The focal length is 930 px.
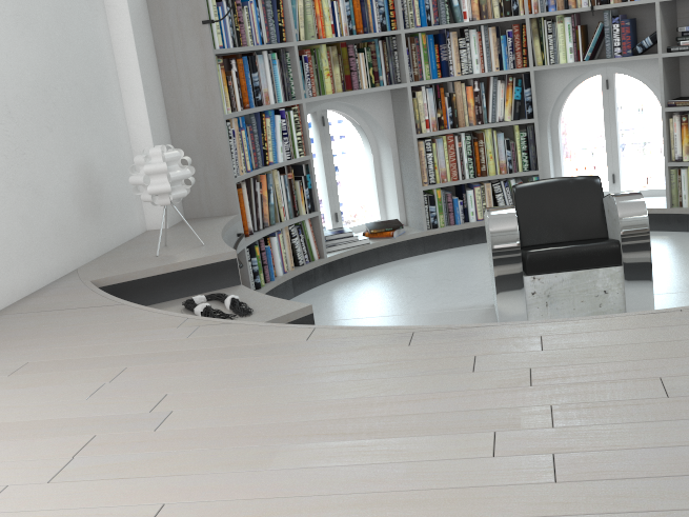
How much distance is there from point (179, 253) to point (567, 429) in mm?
2970

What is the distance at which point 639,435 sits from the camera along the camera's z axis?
197 cm

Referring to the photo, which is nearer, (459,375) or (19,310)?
(459,375)

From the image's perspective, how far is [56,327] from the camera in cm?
356

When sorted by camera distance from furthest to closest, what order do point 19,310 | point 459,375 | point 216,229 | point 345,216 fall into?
point 345,216 > point 216,229 > point 19,310 > point 459,375

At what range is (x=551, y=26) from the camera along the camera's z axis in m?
6.80

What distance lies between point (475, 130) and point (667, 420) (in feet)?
17.8

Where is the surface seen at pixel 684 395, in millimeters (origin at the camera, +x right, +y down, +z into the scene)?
(796, 321, 2135)

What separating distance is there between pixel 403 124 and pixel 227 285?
113 inches

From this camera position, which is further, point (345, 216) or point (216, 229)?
point (345, 216)

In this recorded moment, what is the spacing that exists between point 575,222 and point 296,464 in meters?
3.46

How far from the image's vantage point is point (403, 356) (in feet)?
8.82

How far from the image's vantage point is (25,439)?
97.3 inches

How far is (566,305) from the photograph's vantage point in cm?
483

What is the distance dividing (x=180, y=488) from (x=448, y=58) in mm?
5386

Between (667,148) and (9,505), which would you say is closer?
(9,505)

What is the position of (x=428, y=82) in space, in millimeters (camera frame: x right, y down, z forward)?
(620, -1291, 6836)

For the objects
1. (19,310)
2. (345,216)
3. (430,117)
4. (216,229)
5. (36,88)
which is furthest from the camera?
(345,216)

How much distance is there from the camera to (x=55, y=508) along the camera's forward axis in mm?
2042

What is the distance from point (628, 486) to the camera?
176cm

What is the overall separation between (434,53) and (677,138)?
1.87 metres

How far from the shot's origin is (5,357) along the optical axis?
10.7ft

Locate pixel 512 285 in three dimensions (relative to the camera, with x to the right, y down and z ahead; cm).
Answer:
(88, 14, 482)
